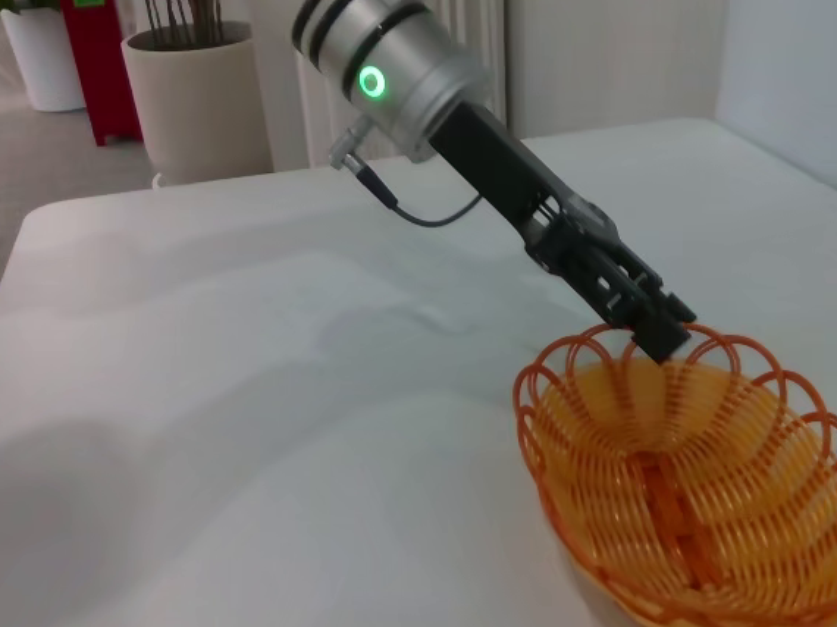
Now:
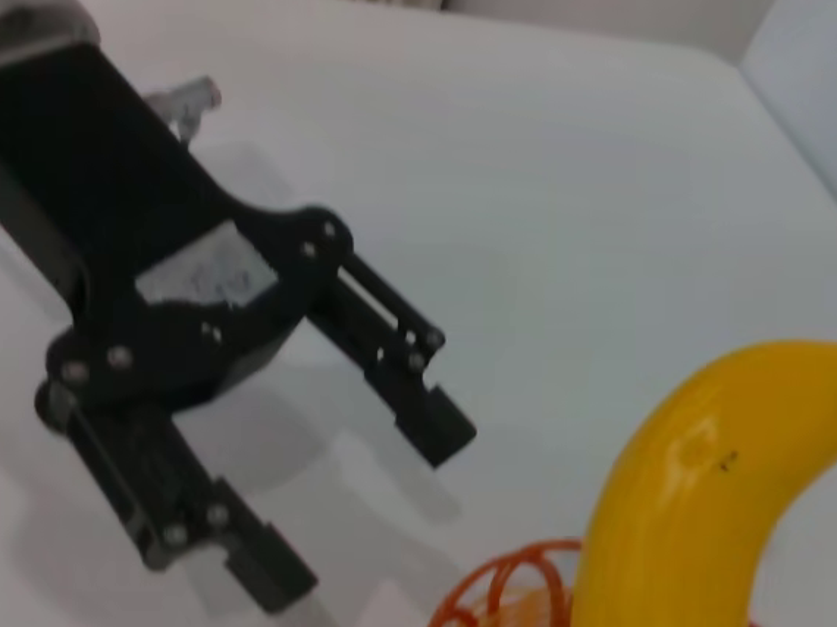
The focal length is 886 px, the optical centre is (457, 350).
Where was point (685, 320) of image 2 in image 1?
[693, 256]
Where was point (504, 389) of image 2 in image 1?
[570, 311]
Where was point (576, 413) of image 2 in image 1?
hidden
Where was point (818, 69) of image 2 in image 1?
[760, 97]
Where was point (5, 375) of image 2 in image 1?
[267, 360]
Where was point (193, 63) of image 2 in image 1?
[330, 211]
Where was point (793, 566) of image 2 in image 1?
[793, 353]
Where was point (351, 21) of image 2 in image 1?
[425, 167]
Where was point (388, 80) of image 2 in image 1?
[457, 189]
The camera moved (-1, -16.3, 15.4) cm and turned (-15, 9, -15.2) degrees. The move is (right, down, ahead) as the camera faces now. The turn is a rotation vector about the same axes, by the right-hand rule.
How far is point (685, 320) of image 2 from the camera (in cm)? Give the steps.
In image 1: (693, 256)
Lens distortion: small
Without the rotation = (693, 256) rotated by (15, -9, 15.2) degrees = (606, 69)
Disparity in y = 69 - 320 = -251 px
Pixels from centre = 69 - 350 = -281 px
Depth = (focal length * move down - pixels from centre * move ahead) / disparity = (886 * (-16.3) - (-281) * 15.4) / (-251) = (-14441.8 - (-4327.4)) / (-251) = -10114.4 / (-251) = 40.3 cm
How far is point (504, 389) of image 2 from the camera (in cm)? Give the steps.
In image 1: (570, 311)
Lens distortion: small
Without the rotation = (570, 311) rotated by (15, -9, 15.2) degrees = (471, 88)
Disparity in y = 88 - 389 = -301 px
Pixels from centre = 88 - 350 = -262 px
Depth = (focal length * move down - pixels from centre * move ahead) / disparity = (886 * (-16.3) - (-262) * 15.4) / (-301) = (-14441.8 - (-4034.8)) / (-301) = -10407 / (-301) = 34.6 cm
